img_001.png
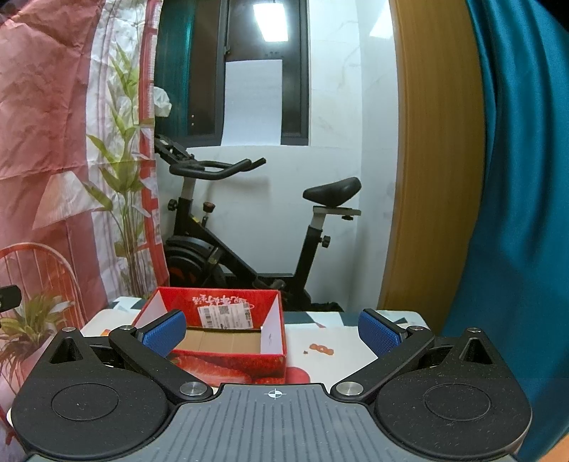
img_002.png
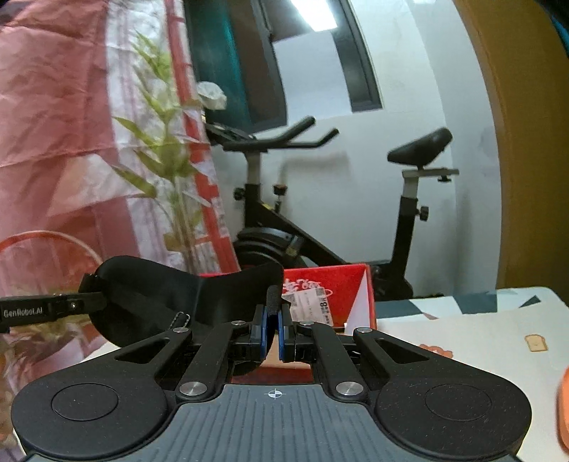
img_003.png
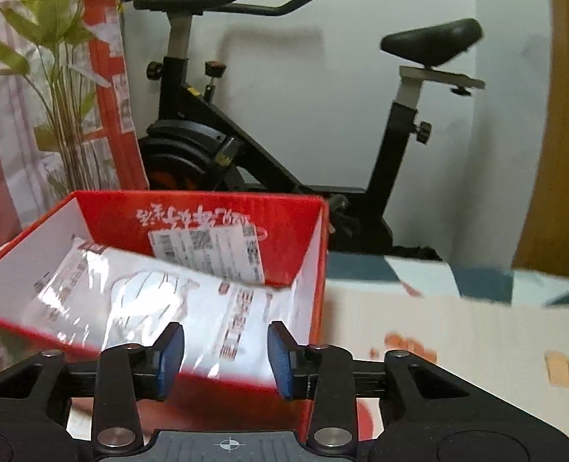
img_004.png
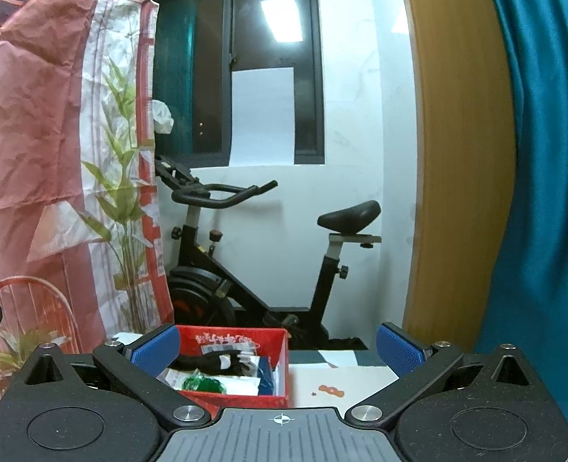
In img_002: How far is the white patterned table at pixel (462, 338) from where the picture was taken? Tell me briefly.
33.2 cm.

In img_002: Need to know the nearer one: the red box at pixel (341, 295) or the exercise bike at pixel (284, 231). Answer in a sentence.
The red box is nearer.

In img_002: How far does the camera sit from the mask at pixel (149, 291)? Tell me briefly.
Depth: 22.3 cm.

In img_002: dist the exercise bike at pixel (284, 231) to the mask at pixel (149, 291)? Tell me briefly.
roughly 82.9 cm

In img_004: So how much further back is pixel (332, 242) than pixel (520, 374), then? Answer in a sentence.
Depth difference is 109.4 cm.

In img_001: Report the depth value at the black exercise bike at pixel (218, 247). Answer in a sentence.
Its depth is about 119.1 cm.

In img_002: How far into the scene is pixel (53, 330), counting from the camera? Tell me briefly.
Somewhere near 39.9 cm.

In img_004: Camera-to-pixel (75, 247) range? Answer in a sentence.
I'd estimate 65.7 cm.

